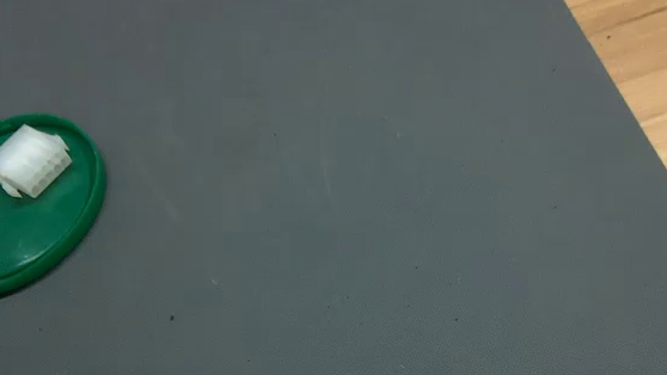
1. Quick check: the white terminal wider than 0.48 inches? (yes/no)
yes
2. Estimate depth: the green lid. (in inches) No need to be exact. Just the number.
12
